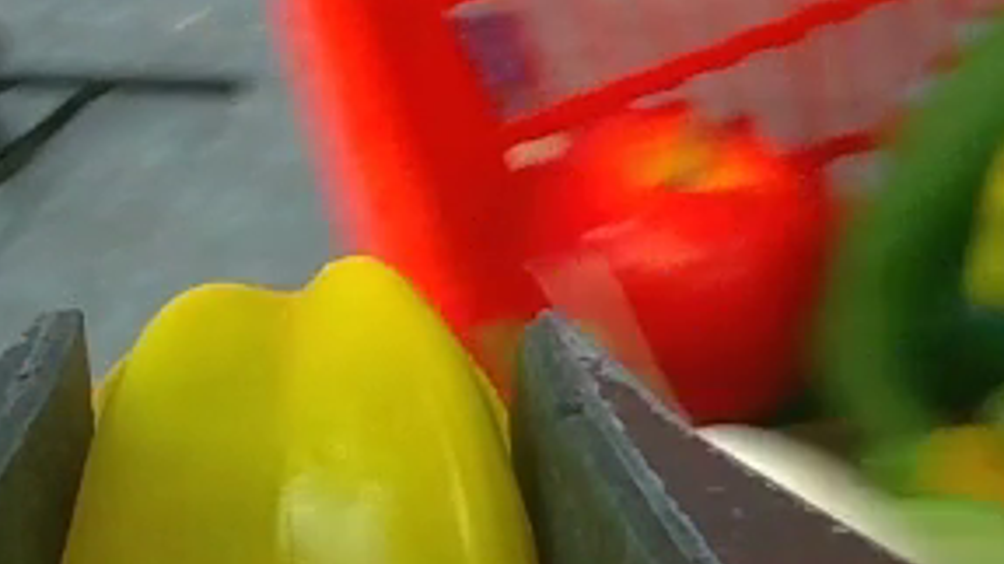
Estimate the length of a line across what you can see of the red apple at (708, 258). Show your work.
Real span ~ 6.8 cm
Endpoints: (575, 143), (800, 338)
Span in the image = sqrt((800 - 575)**2 + (338 - 143)**2) = 298 px
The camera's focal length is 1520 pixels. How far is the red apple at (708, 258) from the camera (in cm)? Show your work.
Distance from the camera = focal length * real span / span in the image = 1520 * 6.8 / 298 = 34.7 cm
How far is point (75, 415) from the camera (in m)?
0.128
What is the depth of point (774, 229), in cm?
33.8
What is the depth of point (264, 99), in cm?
64.7
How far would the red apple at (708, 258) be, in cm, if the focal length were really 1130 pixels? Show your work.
Distance from the camera = focal length * real span / span in the image = 1130 * 6.8 / 298 = 25.8 cm
